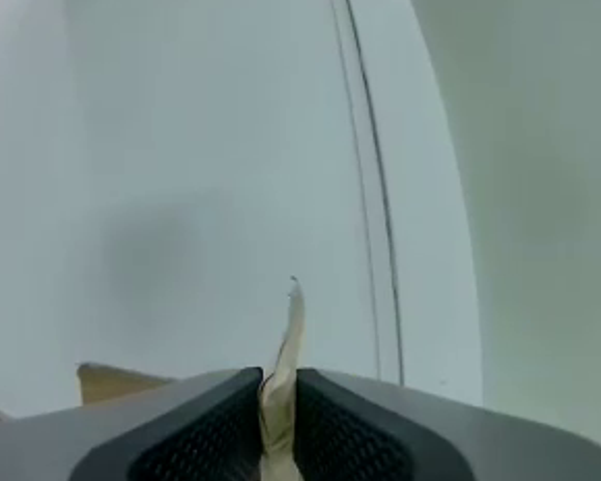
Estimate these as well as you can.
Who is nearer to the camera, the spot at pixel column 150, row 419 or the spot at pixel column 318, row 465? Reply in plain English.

The spot at pixel column 150, row 419 is in front.

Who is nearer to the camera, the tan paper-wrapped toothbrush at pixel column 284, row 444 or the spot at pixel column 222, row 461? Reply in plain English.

The spot at pixel column 222, row 461 is in front.

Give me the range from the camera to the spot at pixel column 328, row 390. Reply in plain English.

3.6 inches, roughly.

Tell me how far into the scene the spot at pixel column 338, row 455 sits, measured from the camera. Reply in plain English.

It's about 3.3 inches away.

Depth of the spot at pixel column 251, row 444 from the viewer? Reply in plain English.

The depth is 3.8 inches.

